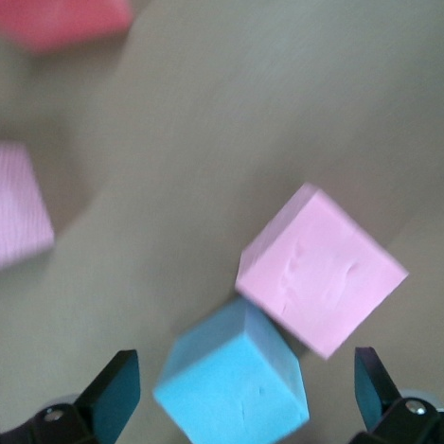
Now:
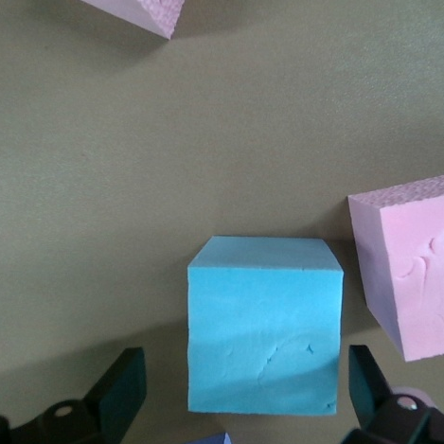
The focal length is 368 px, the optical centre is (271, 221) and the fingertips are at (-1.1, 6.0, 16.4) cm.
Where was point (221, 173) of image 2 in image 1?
[150, 293]
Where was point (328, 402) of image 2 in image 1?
[300, 414]
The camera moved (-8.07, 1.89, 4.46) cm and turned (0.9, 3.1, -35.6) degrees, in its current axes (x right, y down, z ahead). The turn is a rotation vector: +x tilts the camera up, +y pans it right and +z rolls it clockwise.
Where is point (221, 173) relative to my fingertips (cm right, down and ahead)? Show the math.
In image 1: (150, 293)
Lens distortion: small
Without the rotation = (150, 293) rotated by (-0.9, -3.1, 35.6) degrees = (107, 208)
Shift in x = 107 - 221 = -114 px
Pixels from centre = 107 - 271 = -164 px
Depth = (focal length * move right - pixels from centre * move ahead) / shift = (368 * (-8.07) - (-164) * 4.46) / (-114) = (-2969.76 - (-731.44)) / (-114) = -2238.32 / (-114) = 19.6 cm
Right of the camera = (x - centre x) * depth / focal length = (221 - 271) * 19.6 / 368 = -2.7 cm
Down from the camera = (y - centre y) * depth / focal length = (173 - 221) * 19.6 / 368 = -2.6 cm
Offset = (right, down, depth) - fingertips = (-2.7, -2.6, 19.6) - (-1.1, 6.0, 16.4) = (-1.6, -8.6, 3.2) cm
Between the fingers? no
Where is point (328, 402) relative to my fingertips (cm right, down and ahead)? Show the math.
In image 1: (300, 414)
Lens distortion: small
Without the rotation = (300, 414) rotated by (-0.9, -3.1, 35.6) degrees = (160, 397)
Shift in x = 160 - 328 = -168 px
Pixels from centre = 160 - 271 = -111 px
Depth = (focal length * move right - pixels from centre * move ahead) / shift = (368 * (-8.07) - (-111) * 4.46) / (-168) = (-2969.76 - (-495.06)) / (-168) = -2474.7 / (-168) = 14.7 cm
Right of the camera ≈ 2.4 cm
Down from the camera ≈ 7.3 cm
Offset = (right, down, depth) - fingertips = (2.4, 7.3, 14.7) - (-1.1, 6.0, 16.4) = (3.5, 1.3, -1.7) cm
Between the fingers? maybe
